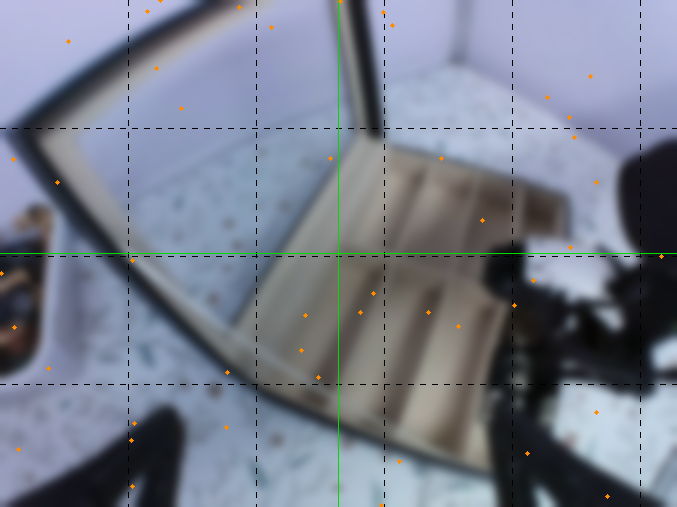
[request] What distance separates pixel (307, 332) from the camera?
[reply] Around 13.7 in.
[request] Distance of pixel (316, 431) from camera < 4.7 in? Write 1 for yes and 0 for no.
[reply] 0
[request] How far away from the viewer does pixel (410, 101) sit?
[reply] Around 23.7 in.
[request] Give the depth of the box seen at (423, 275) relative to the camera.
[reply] Around 13.7 in.
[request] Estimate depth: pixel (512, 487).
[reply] Around 3.0 in.
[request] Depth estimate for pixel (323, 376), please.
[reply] Around 12.7 in.
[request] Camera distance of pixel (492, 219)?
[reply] Around 16.7 in.
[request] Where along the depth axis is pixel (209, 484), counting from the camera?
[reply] Around 10.3 in.
